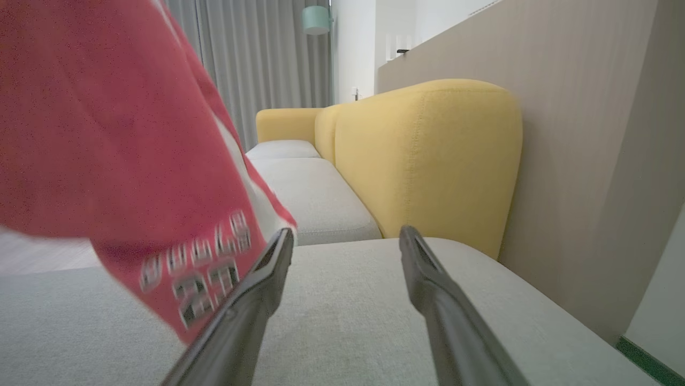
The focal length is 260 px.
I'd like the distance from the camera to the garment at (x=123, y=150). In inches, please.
4.8 inches
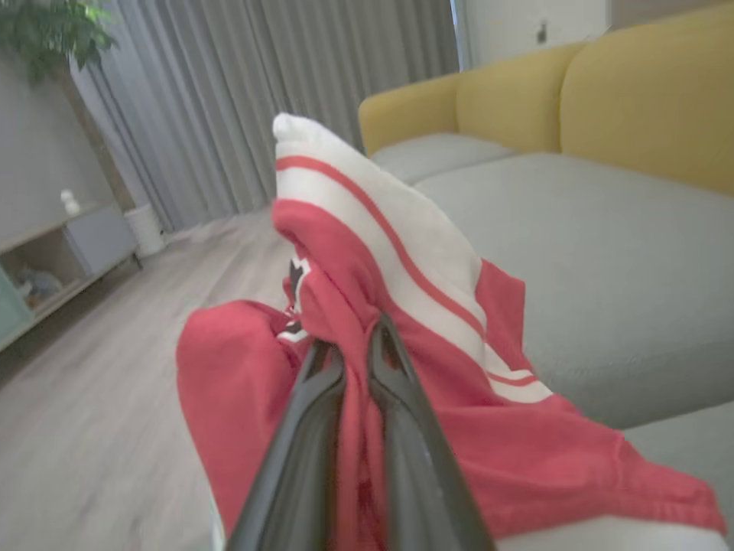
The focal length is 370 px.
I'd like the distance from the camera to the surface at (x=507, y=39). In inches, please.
87.8 inches
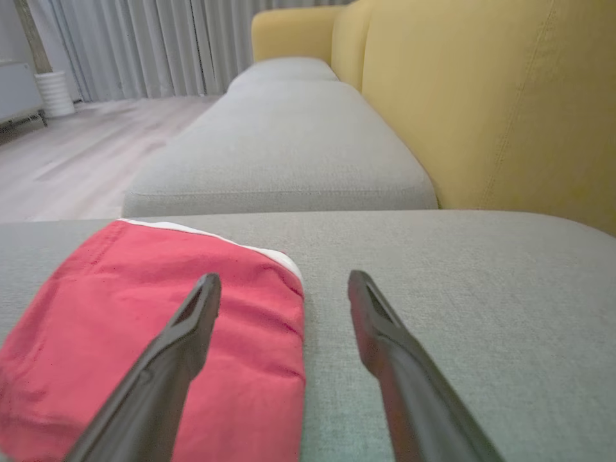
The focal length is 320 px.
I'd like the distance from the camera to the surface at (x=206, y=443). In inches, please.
4.5 inches
